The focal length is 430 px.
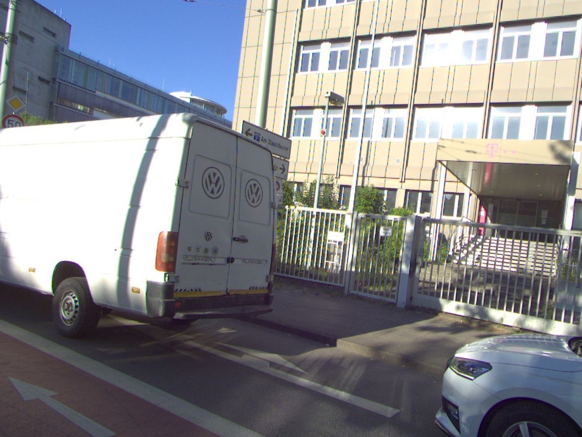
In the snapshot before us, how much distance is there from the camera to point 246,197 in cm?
551

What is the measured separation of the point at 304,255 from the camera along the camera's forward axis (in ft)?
39.3

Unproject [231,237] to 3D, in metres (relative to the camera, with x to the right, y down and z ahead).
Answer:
(-0.69, 0.23, 5.30)

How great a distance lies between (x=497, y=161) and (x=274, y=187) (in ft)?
40.2

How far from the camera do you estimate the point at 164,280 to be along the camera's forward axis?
179 inches

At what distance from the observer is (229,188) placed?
5.29m

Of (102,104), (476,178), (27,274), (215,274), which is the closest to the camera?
(215,274)

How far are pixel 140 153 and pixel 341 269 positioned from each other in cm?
665

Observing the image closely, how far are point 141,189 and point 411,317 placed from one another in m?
5.88

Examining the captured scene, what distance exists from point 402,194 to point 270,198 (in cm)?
2268

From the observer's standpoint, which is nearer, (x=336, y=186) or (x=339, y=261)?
(x=339, y=261)

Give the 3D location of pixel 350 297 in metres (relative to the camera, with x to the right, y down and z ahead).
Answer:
(1.41, 1.81, 10.12)

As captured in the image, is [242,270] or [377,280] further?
[377,280]

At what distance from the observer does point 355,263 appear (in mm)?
10335

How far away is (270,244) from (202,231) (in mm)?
1208

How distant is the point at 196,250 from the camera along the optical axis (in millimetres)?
4853

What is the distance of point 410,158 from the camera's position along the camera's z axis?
27.3m

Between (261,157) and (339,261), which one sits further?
(339,261)

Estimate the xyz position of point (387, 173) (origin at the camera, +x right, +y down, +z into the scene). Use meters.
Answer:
(6.25, -2.84, 27.96)

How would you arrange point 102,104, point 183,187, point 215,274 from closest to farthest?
point 183,187 → point 215,274 → point 102,104

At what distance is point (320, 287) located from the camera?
1081cm

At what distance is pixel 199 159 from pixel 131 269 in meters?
1.33

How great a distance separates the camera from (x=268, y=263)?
5.88 meters
